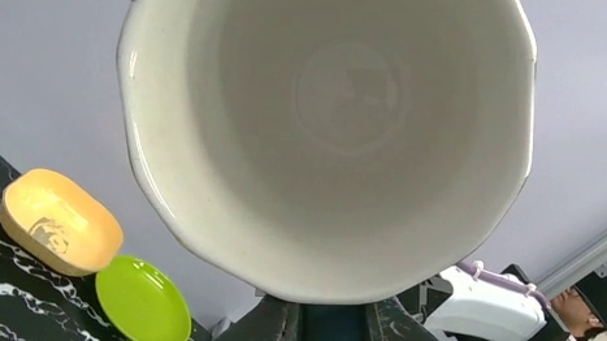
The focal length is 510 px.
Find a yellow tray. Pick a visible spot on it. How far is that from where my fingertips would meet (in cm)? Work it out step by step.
Where the fingertips would meet: at (337, 284), depth ≈ 14.9 cm
Yellow tray: at (48, 214), depth ≈ 63.9 cm
Ahead = object depth - fingertip depth = 63.9 - 14.9 = 49.0 cm
Right of the fingertips ≈ -37.3 cm
Down from the fingertips ≈ -2.4 cm
Total distance = √(ahead² + right² + down²) = √(49.0² + (-37.3)² + (-2.4)²) = 61.6 cm
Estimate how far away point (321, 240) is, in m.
0.118
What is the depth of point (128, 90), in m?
0.102
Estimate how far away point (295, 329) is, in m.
0.101
